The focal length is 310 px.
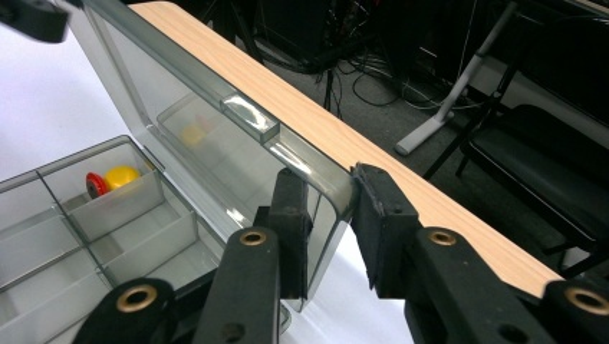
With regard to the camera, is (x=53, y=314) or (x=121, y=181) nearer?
(x=53, y=314)

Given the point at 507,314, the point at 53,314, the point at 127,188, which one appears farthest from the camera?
the point at 127,188

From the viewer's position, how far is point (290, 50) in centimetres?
157.6

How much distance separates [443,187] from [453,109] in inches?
24.01

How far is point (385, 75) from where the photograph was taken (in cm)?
180.5

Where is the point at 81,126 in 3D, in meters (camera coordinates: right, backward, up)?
(-0.219, -0.305, 0.044)

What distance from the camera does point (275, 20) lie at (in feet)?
4.935

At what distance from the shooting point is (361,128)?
1.472 meters

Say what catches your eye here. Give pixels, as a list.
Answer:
- lid [178,101]

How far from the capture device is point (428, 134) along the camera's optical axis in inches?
58.56

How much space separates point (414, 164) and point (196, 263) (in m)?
1.280

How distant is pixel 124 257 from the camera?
0.627ft

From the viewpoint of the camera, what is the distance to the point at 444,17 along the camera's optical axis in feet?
5.338

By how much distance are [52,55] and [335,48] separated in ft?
4.917

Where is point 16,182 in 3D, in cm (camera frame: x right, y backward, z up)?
(-19.7, -21.2, -0.8)

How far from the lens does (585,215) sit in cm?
71.8

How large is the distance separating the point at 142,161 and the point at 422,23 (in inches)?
61.56

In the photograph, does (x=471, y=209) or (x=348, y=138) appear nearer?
(x=348, y=138)
